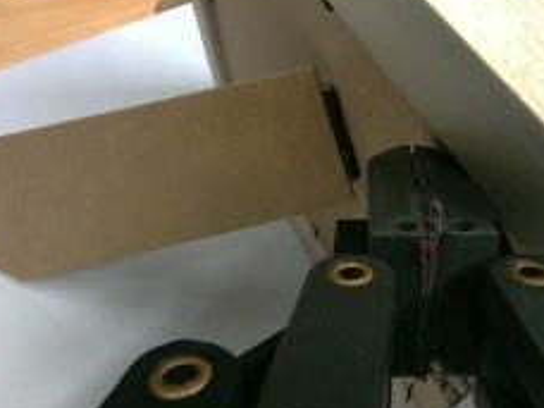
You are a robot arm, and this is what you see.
Operator: Tell me which of pixel (452, 270) and pixel (447, 139) is more distant from the lens.
Robot: Pixel (447, 139).
Operator: How far back is pixel (268, 297) relative to pixel (149, 125), as seen by the camera, in cm?
Robot: 5.4 cm.
Operator: How far does the camera sit from pixel (521, 220), in cm?
Robot: 9.5 cm.
Operator: Estimate depth: pixel (246, 113). I need it in cm.
Robot: 19.2 cm.
